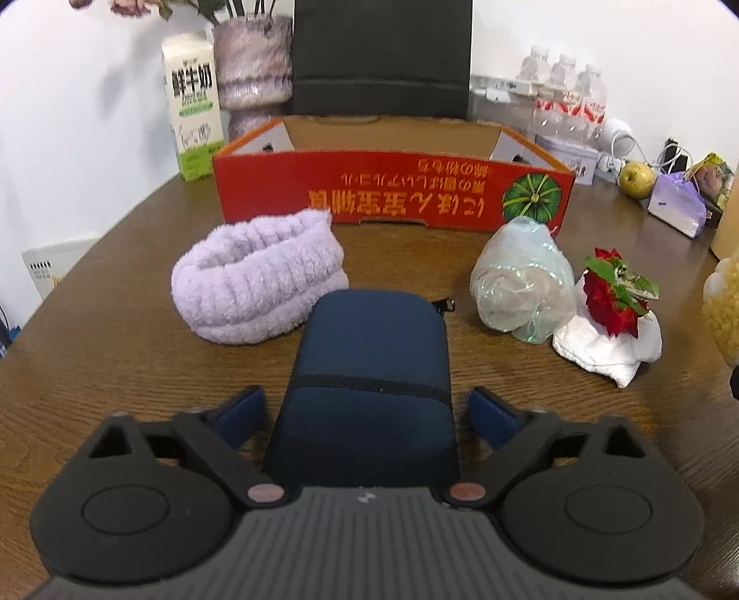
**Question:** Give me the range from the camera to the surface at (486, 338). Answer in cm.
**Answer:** around 19.3 centimetres

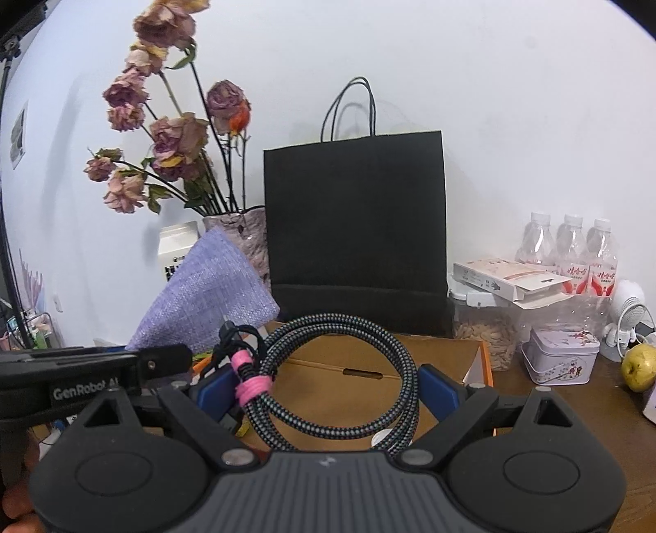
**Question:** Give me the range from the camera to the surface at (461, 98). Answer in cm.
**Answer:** around 36.7 centimetres

